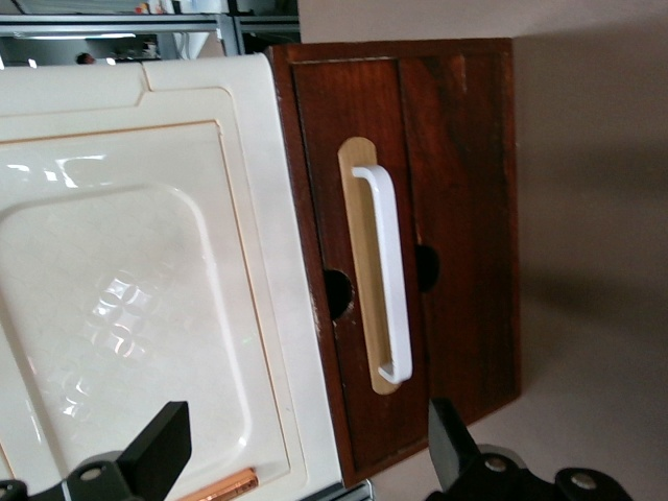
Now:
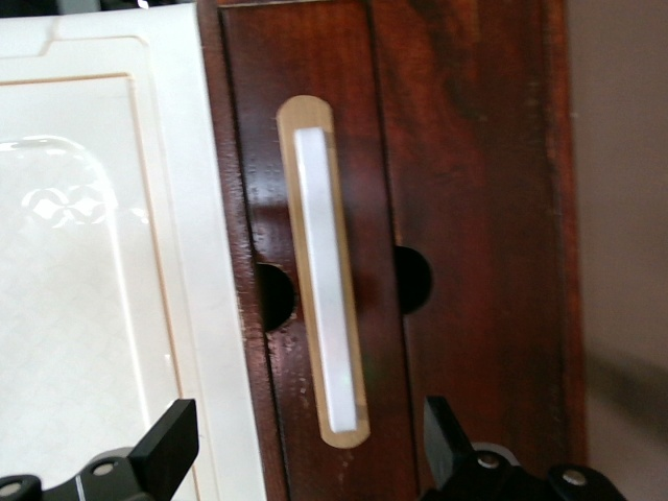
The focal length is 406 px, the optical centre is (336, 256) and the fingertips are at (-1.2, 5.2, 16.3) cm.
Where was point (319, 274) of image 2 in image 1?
[389, 275]
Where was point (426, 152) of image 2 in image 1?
[435, 176]
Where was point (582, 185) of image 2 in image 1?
[523, 192]
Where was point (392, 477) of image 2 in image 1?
[415, 406]
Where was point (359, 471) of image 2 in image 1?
[395, 407]
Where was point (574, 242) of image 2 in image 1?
[516, 229]
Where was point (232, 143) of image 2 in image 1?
[305, 178]
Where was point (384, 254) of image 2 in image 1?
[409, 251]
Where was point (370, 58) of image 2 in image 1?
[398, 106]
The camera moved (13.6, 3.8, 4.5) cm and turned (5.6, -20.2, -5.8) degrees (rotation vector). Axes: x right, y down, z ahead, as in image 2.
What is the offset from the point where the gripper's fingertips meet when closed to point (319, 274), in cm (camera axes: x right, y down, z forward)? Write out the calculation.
In image 1: (389, 275)
Lens distortion: small
Without the rotation = (389, 275) rotated by (-5.6, 20.2, 5.8) degrees = (545, 334)
Shift in x = 545 - 319 = 226 px
Pixels from centre = 545 - 336 = 209 px
Depth = (focal length × move right - pixels from centre × move ahead) / shift = (406 × 13.6 - 209 × 4.5) / 226 = (5521.6 - 940.5) / 226 = 4581.1 / 226 = 20.3 cm
Right of the camera = (x - centre x) × depth / focal length = (319 - 336) × 20.3 / 406 = -0.9 cm
Down from the camera = (y - centre y) × depth / focal length = (274 - 256) × 20.3 / 406 = 0.9 cm
Offset = (right, down, depth) - fingertips = (-0.9, 0.9, 20.3) - (-1.2, 5.2, 16.3) = (0.3, -4.3, 4.0) cm
Between the fingers? no
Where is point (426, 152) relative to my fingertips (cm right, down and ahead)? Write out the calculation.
In image 1: (435, 176)
Lens distortion: small
Without the rotation = (435, 176) rotated by (-5.6, 20.2, 5.8) degrees = (613, 227)
Shift in x = 613 - 426 = 187 px
Pixels from centre = 613 - 336 = 277 px
Depth = (focal length × move right - pixels from centre × move ahead) / shift = (406 × 13.6 - 277 × 4.5) / 187 = (5521.6 - 1246.5) / 187 = 4275.1 / 187 = 22.9 cm
Right of the camera = (x - centre x) × depth / focal length = (426 - 336) × 22.9 / 406 = 5.1 cm
Down from the camera = (y - centre y) × depth / focal length = (152 - 256) × 22.9 / 406 = -5.9 cm
Offset = (right, down, depth) - fingertips = (5.1, -5.9, 22.9) - (-1.2, 5.2, 16.3) = (6.3, -11.1, 6.6) cm
Between the fingers? no
